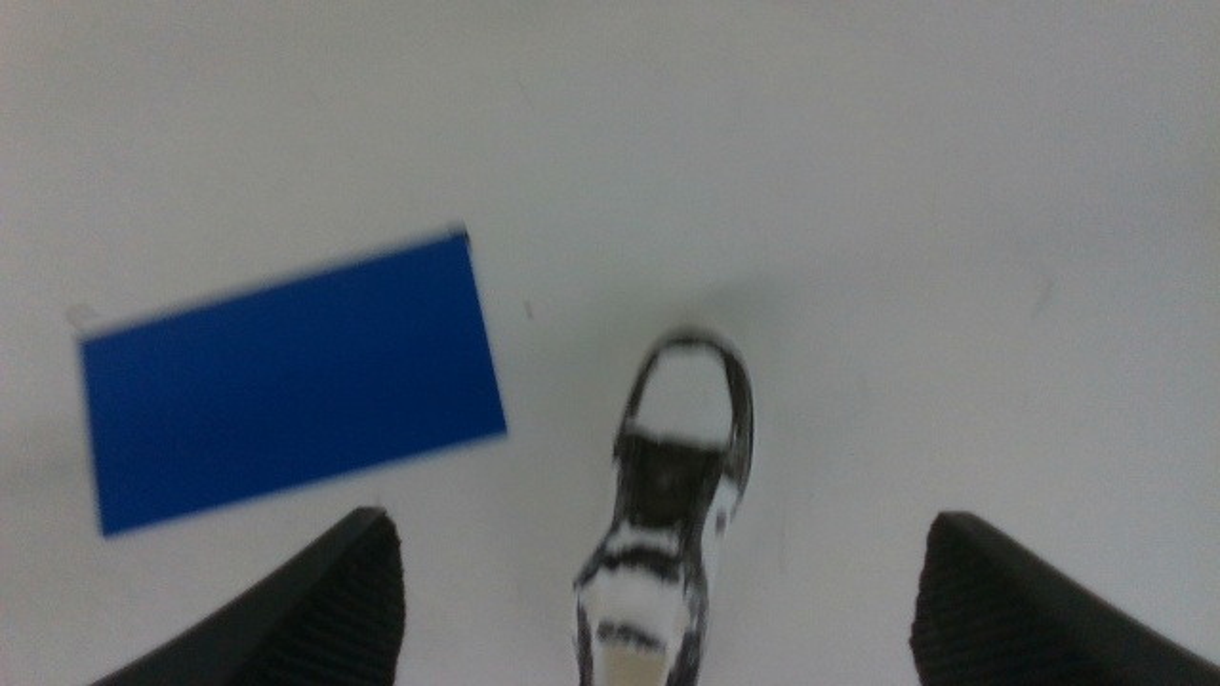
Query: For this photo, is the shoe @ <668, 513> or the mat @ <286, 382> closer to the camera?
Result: The shoe.
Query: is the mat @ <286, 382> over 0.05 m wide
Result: Yes.
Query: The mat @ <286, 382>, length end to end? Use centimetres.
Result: Approximately 19.1 cm.
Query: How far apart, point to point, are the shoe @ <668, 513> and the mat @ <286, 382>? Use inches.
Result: Approximately 7.6 in.
